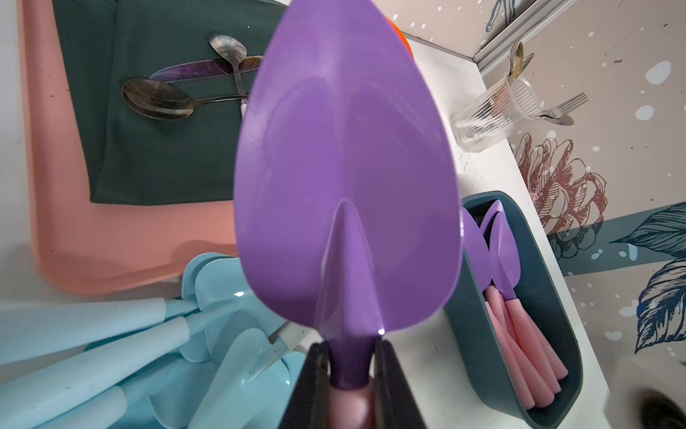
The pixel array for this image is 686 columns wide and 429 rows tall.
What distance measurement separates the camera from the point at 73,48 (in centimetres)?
22.2

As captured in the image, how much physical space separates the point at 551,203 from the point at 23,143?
800mm

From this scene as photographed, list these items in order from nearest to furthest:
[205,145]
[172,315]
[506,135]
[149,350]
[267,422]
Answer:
1. [149,350]
2. [172,315]
3. [267,422]
4. [205,145]
5. [506,135]

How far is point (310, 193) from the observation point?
3.22 inches

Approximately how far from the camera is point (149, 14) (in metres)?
0.26

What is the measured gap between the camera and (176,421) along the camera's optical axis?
18.2 cm

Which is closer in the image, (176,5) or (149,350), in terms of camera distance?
(149,350)

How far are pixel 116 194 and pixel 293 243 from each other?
7.64 inches

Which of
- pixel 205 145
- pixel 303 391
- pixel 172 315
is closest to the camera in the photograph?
pixel 303 391

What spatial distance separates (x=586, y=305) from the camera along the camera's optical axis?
22.39 inches

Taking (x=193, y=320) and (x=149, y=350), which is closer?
(x=149, y=350)

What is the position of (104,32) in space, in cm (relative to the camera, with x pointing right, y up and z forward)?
(-20.8, 14.8, 23.7)

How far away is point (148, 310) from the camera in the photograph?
0.19 m

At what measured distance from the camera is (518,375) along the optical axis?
305 mm

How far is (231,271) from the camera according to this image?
22.5 centimetres

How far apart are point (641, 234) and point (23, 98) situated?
82.7cm

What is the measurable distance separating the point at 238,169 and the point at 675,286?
717 millimetres

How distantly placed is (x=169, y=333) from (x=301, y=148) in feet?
0.57

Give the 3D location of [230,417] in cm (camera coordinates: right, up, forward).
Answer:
(-7.5, -12.7, 19.6)

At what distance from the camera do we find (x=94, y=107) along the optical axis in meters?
0.22

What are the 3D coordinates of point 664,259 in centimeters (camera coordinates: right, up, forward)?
(55.5, -7.2, 46.6)

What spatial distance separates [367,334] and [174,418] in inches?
6.70
